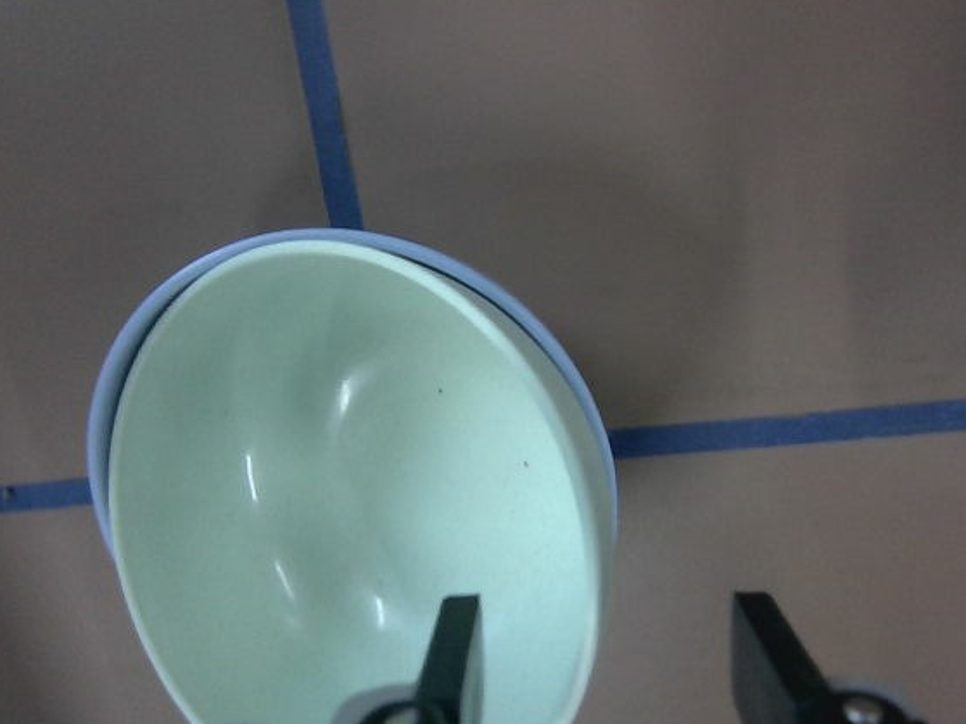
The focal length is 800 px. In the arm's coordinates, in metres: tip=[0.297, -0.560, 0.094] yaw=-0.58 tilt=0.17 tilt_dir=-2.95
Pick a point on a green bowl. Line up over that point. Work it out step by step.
Green bowl: at (348, 446)
Spot straight below the gripper: (615, 546)
Offset right in the image ~ -0.078 m
Offset up in the image ~ 0.016 m
Image right, in the arm's axes = (cos(yaw), sin(yaw)) = (cos(-0.58), sin(-0.58)) = (0.836, -0.548)
Image up, in the arm's axes = (-sin(yaw), cos(yaw)) = (0.548, 0.836)
Move = offset right * image right + offset up * image up = -0.078 * (0.836, -0.548) + 0.016 * (0.548, 0.836) = (-0.056, 0.056) m
Goal = tip + move = (0.297, -0.560) + (-0.056, 0.056) = (0.241, -0.504) m
Distance to move = sqrt((-0.056)**2 + 0.056**2) = 0.079 m
Already lined up (within 0.02 m)? 0.079 >= 0.02, so no
